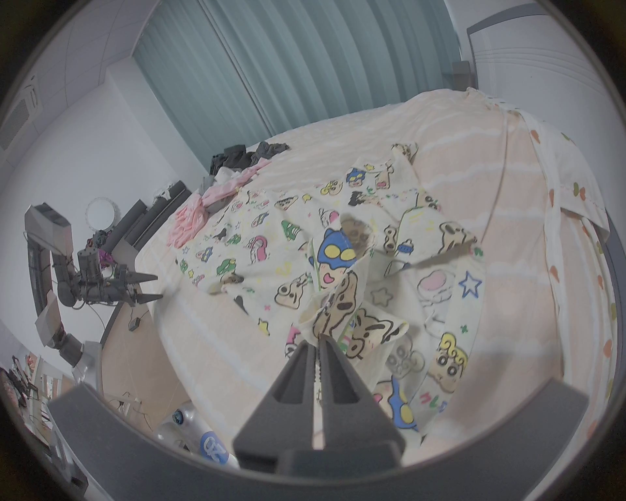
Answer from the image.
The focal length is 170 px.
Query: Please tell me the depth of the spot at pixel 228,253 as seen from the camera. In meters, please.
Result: About 0.306 meters
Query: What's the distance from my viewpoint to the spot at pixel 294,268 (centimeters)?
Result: About 21.0 centimeters
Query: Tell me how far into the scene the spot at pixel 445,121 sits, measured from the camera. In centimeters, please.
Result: About 20.4 centimeters
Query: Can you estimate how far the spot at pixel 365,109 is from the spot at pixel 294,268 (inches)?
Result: About 58.6 inches
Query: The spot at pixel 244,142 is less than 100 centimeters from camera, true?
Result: No
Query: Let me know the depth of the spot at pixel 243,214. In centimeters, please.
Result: About 40.3 centimeters
